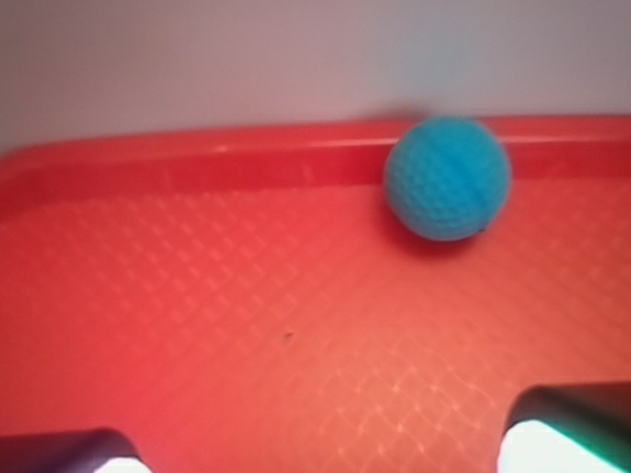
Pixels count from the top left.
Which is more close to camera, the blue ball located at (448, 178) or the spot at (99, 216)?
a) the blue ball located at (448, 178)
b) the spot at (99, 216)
a
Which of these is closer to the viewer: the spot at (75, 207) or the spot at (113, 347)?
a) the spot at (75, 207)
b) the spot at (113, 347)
b
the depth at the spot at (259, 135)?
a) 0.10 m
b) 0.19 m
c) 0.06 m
b
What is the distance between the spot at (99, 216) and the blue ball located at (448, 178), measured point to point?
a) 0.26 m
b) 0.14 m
b
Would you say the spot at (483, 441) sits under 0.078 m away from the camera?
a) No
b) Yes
a
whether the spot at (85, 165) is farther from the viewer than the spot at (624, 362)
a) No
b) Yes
b
